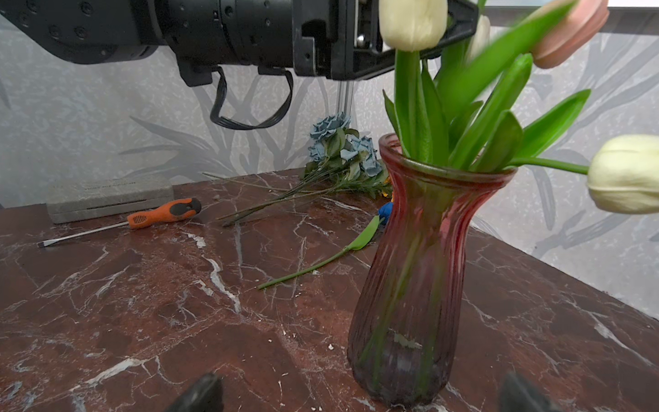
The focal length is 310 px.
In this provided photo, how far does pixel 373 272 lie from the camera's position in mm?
257

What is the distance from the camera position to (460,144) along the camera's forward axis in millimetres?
192

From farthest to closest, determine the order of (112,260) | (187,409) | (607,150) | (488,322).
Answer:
(112,260) → (488,322) → (607,150) → (187,409)

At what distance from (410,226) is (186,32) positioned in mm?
195

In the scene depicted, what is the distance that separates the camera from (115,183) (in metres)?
0.552

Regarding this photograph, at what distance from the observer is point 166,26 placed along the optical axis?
0.216m

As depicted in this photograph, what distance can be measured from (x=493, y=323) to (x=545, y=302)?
0.366 feet

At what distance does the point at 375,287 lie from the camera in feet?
0.830

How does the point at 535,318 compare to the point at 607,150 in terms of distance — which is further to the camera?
the point at 535,318

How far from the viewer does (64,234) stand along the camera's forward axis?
47.3 centimetres

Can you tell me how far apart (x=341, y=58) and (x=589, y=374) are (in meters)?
0.408

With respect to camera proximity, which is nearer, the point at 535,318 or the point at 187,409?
the point at 187,409

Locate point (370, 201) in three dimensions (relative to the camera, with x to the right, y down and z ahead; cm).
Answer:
(9.2, -0.7, 67.0)

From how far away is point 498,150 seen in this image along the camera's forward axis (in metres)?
0.167

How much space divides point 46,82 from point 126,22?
20.36 inches

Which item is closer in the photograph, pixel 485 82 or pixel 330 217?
pixel 485 82

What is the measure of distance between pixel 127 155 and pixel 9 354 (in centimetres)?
44.0

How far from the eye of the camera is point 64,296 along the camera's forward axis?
14.61 inches

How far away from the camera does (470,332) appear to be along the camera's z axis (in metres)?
0.358

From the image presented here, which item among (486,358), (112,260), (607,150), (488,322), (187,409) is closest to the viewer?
(187,409)

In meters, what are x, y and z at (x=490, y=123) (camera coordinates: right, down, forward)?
(0.097, -0.047, 0.177)

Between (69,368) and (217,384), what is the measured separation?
0.295 meters

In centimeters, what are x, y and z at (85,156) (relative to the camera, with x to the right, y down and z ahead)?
(-45.5, -8.7, 62.8)
